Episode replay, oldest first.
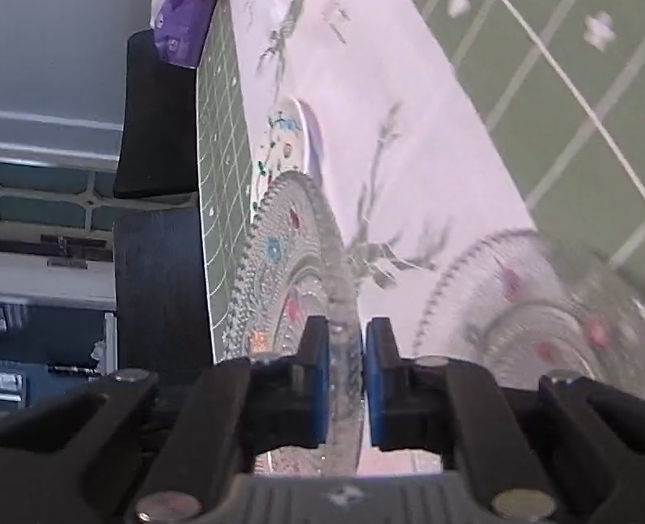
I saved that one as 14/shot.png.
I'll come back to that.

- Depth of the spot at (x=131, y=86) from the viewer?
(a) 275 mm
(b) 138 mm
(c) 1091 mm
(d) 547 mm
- c
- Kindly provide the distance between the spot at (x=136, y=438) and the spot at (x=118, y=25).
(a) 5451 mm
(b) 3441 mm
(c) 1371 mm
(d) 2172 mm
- c
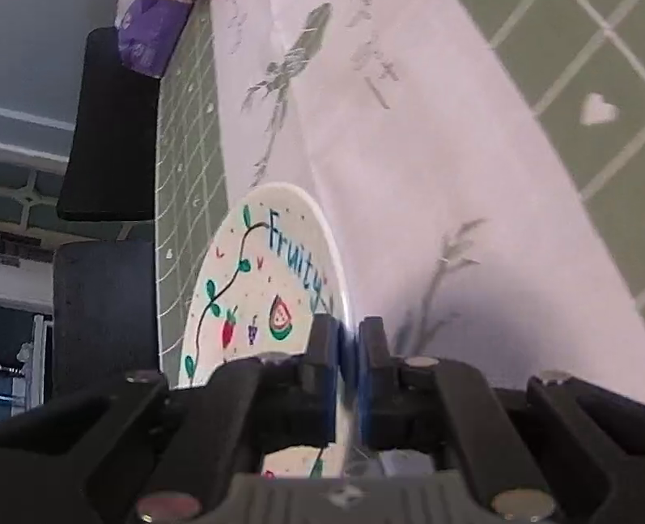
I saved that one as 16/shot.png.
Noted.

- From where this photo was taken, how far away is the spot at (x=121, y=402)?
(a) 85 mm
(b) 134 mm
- a
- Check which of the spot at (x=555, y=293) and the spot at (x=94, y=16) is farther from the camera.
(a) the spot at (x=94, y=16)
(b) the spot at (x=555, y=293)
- a
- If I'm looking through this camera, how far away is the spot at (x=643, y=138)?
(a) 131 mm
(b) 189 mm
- b
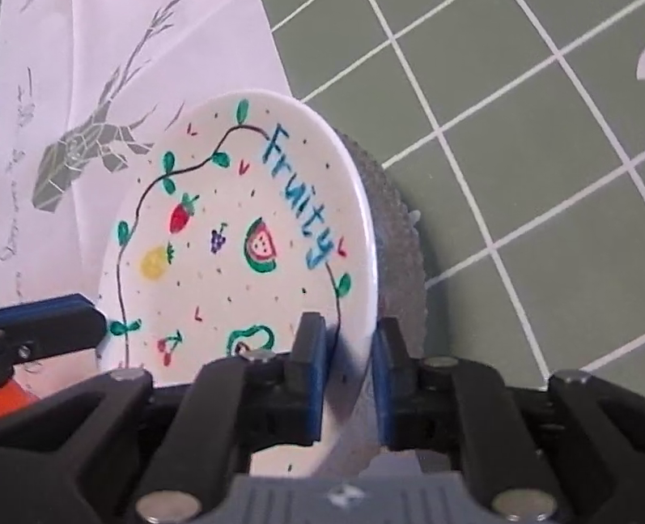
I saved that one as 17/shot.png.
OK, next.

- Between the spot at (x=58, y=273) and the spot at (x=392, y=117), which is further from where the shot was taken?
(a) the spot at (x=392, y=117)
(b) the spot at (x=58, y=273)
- b
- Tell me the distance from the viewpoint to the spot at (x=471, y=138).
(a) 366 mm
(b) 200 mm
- b
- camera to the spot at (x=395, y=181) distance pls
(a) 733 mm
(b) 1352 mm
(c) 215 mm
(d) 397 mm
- c
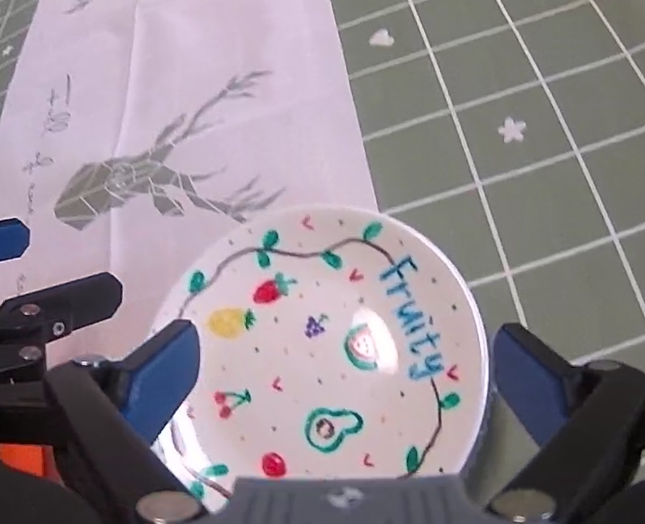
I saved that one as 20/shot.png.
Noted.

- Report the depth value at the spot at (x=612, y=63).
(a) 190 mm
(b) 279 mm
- b
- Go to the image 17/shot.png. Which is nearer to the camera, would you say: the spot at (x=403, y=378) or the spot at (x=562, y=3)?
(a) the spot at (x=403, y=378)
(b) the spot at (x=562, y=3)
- a
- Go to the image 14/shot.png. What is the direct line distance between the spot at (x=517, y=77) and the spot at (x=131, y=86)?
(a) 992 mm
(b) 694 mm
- a
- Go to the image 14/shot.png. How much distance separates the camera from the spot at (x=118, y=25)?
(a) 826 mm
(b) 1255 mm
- b
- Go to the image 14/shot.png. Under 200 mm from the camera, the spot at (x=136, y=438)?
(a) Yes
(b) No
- a
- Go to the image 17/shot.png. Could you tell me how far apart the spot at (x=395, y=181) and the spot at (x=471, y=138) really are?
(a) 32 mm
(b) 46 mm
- a
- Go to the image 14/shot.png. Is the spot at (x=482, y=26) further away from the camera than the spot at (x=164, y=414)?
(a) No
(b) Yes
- b
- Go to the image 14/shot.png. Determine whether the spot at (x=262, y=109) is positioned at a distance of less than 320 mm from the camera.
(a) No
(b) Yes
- a
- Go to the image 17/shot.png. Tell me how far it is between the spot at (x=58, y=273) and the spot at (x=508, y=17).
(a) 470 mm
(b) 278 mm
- b
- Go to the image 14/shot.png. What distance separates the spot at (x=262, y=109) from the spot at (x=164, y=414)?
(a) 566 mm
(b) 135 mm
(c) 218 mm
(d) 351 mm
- a
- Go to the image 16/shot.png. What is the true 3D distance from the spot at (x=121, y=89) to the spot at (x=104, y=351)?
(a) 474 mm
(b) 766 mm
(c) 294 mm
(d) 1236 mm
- a
